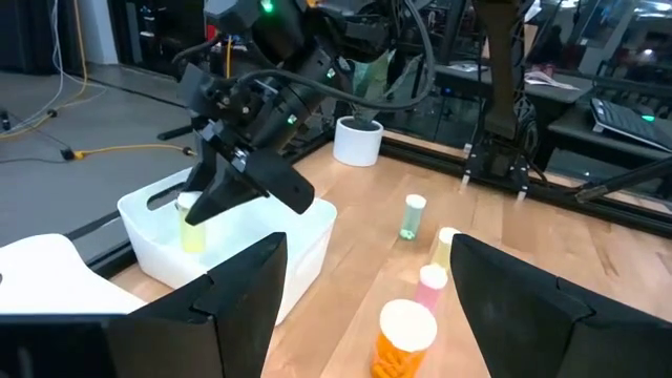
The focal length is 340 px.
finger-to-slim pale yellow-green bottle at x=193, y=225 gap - 10.4 inches
